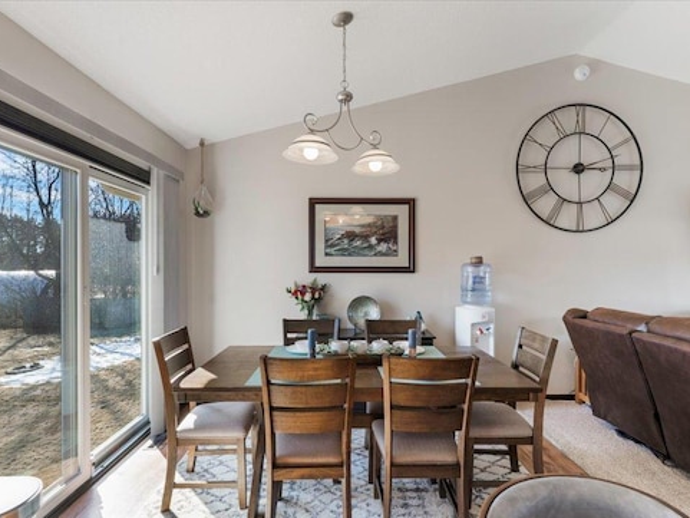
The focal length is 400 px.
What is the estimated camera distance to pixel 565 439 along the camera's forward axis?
2996 mm

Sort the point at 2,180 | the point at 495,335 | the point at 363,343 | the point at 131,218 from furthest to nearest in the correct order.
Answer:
the point at 495,335, the point at 131,218, the point at 363,343, the point at 2,180

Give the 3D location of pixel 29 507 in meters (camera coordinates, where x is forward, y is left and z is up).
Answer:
(1.23, 0.95, -0.75)

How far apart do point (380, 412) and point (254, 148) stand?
2.67m

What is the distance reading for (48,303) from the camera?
226 centimetres

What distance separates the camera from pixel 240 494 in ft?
7.16

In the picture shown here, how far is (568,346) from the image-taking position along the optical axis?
380 cm

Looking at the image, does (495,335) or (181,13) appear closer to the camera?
(181,13)

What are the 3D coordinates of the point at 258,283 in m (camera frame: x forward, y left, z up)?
(3.87, 0.83, -0.24)

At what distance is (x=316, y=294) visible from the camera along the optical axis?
145 inches

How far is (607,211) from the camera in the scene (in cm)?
378

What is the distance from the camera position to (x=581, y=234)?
3.81 meters

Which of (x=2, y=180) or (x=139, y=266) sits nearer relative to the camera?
(x=2, y=180)

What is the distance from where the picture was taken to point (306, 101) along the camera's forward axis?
344 cm

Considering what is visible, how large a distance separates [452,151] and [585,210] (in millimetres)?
1421

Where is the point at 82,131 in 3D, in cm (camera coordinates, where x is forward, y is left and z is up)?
(229, 148, 72)

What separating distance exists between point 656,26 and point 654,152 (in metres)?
1.15

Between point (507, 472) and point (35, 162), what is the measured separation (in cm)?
333

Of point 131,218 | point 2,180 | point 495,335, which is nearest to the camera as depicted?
point 2,180

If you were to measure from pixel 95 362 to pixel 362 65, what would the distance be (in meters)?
2.86

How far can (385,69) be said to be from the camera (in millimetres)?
3214

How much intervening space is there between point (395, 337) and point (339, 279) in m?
1.03

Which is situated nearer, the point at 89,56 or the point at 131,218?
the point at 89,56
